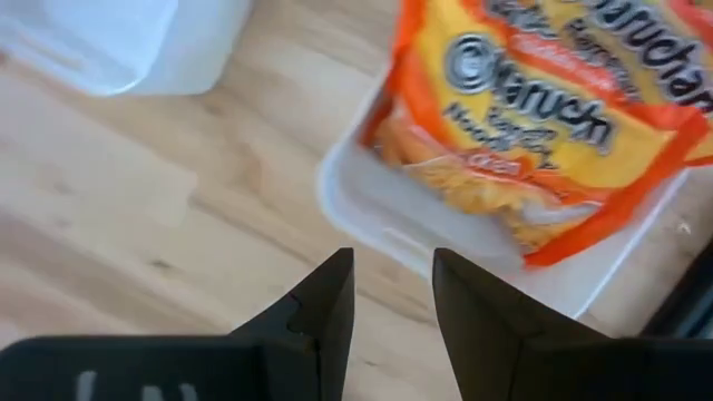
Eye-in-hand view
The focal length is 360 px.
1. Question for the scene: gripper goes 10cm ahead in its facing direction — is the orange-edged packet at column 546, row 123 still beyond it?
Nope.
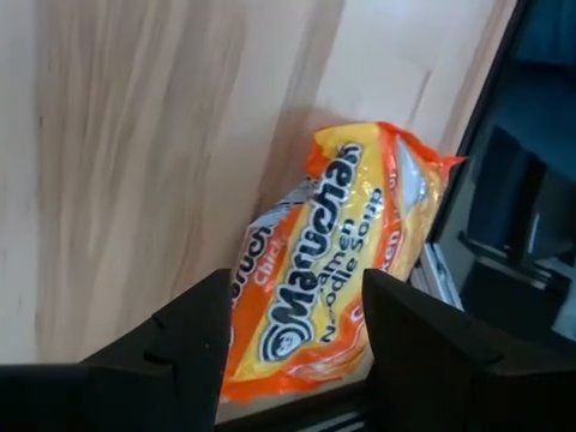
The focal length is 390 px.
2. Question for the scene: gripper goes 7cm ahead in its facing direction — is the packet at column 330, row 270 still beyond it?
Nope.
